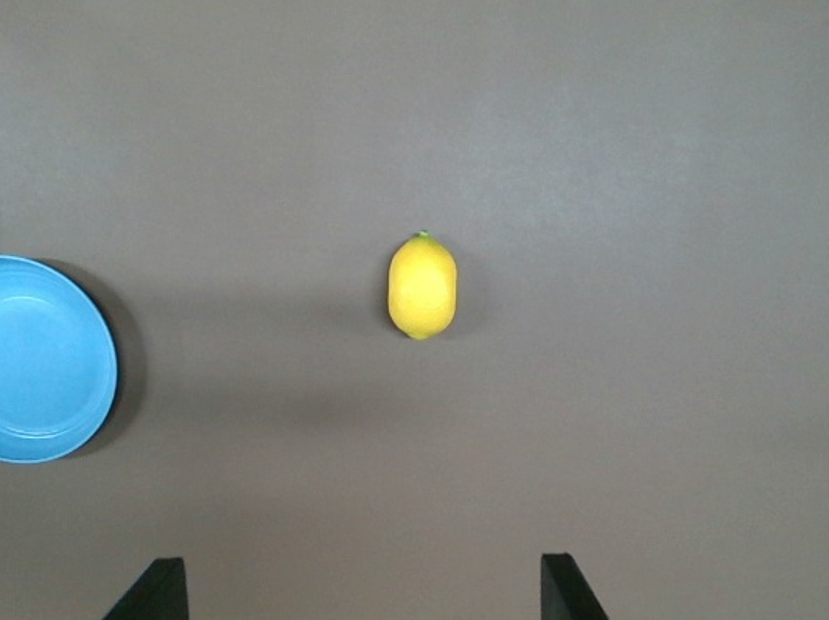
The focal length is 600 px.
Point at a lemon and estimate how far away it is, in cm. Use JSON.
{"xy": [423, 268], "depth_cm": 48.3}
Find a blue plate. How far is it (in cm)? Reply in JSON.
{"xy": [13, 358], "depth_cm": 56.4}
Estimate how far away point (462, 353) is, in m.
0.55
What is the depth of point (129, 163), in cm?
53.7
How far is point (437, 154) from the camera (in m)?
0.52
